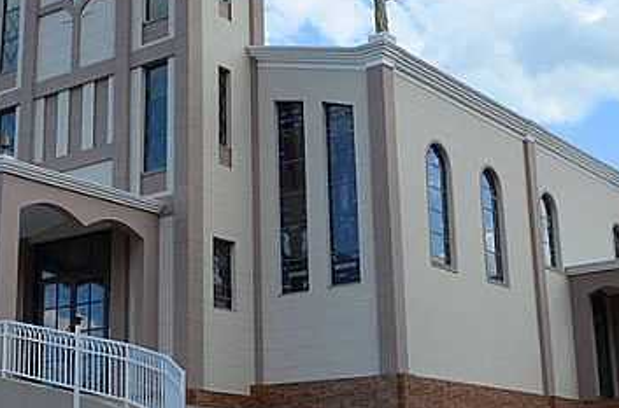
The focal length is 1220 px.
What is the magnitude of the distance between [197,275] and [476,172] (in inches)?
304

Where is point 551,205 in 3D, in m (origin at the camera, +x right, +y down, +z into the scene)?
(6.10, 0.02, 31.52)

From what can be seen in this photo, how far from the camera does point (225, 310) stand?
2378 centimetres

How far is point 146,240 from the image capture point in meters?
23.2

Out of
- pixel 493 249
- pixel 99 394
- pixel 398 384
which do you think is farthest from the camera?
pixel 493 249

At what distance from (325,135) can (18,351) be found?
9.59 meters

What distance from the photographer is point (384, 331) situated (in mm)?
23052

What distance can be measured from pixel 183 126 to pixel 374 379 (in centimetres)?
604

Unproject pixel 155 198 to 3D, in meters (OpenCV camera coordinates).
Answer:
(-2.99, -0.10, 23.50)

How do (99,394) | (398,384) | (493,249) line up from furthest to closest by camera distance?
(493,249) → (398,384) → (99,394)

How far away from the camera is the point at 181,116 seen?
2383 centimetres

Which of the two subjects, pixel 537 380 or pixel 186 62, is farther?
pixel 537 380

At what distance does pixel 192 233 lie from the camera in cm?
2311

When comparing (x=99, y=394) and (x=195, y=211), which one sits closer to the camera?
(x=99, y=394)

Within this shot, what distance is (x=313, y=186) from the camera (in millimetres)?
24588

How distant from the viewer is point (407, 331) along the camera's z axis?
916 inches

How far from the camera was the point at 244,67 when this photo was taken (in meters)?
25.6

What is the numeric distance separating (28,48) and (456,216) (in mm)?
10268

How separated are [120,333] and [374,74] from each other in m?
7.14

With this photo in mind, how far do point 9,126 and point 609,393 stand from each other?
16.3 metres

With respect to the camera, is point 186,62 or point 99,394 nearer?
point 99,394

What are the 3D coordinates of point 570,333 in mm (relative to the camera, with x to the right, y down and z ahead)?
(6368, 3153, 30730)

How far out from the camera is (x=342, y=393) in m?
23.3
